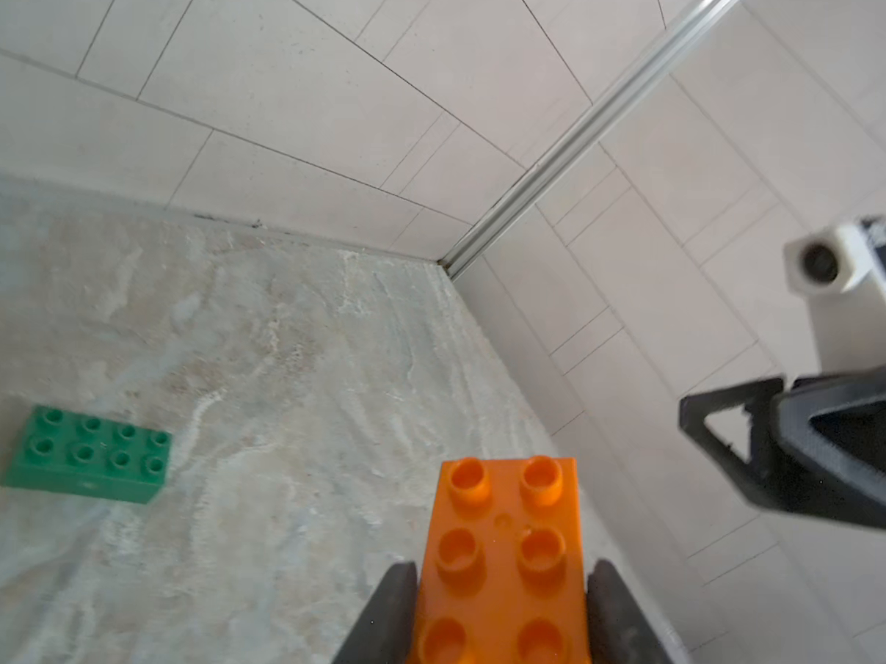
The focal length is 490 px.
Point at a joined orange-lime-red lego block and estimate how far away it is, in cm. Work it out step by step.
Position in the image: (500, 655)
Opposite edges: (420, 587), (583, 587)
Size in pixels = 583 - 420 = 163 px
Actual size ≈ 2.8 cm
Depth = focal length * actual size / size in pixels = 490 * 2.8 / 163 = 8.4 cm
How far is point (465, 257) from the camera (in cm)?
83.2
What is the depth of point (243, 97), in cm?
40.3
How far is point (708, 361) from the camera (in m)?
0.687
